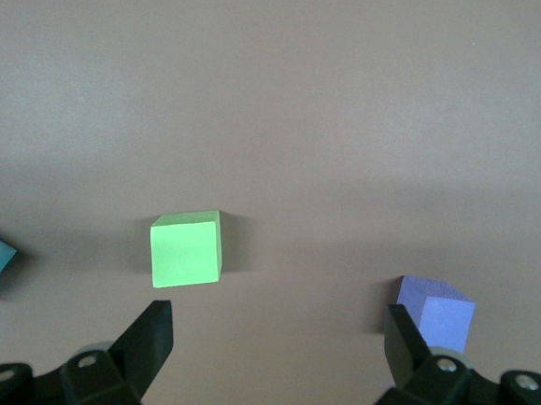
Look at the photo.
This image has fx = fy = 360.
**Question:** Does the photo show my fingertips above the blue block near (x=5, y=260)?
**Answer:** No

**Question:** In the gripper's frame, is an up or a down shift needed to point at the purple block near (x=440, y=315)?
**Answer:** Down

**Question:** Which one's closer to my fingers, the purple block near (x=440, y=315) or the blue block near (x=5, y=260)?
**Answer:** The purple block

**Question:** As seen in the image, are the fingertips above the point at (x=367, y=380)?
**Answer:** Yes

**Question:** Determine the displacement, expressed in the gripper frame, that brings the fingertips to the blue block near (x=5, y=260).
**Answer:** 11.2 inches left, 1.2 inches down, 7.4 inches forward

